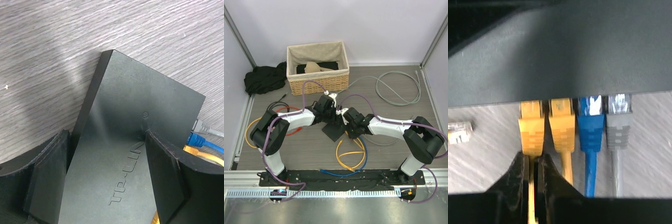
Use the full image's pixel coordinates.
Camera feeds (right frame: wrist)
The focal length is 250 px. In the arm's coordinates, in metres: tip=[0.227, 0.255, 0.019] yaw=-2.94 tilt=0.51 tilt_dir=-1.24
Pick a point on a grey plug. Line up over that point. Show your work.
Grey plug: at (619, 126)
Spot straight below the gripper: (536, 153)
Gap right in the picture ≈ 0.044 m
Gap up in the picture ≈ 0.025 m
Picture right, in the arm's axes = (cos(yaw), sin(yaw)) = (cos(-2.94), sin(-2.94)) = (-0.980, -0.200)
Picture up, in the arm's axes = (-sin(yaw), cos(yaw)) = (0.200, -0.980)
Move = gap right × picture right + gap up × picture up = 0.044 × (-0.980, -0.200) + 0.025 × (0.200, -0.980) = (-0.038, -0.033) m
Target = tip + move = (0.227, 0.255) + (-0.038, -0.033) = (0.189, 0.222) m
Length of the move = √((-0.038)² + (-0.033)²) = 0.050 m
Lined up before moving (within 0.02 m)? 0.050 ≥ 0.02, so no
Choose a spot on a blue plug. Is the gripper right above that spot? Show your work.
Blue plug: at (592, 126)
Spot straight below the gripper: (536, 153)
Gap right in the picture ≈ 0.030 m
Gap up in the picture ≈ 0.025 m
Picture right, in the arm's axes = (cos(yaw), sin(yaw)) = (cos(-2.94), sin(-2.94)) = (-0.980, -0.200)
Picture up, in the arm's axes = (-sin(yaw), cos(yaw)) = (0.200, -0.980)
Move = gap right × picture right + gap up × picture up = 0.030 × (-0.980, -0.200) + 0.025 × (0.200, -0.980) = (-0.024, -0.030) m
Target = tip + move = (0.227, 0.255) + (-0.024, -0.030) = (0.203, 0.225) m
Length of the move = √((-0.024)² + (-0.030)²) = 0.038 m
Lined up (within 0.02 m)? 0.038 ≥ 0.02, so no
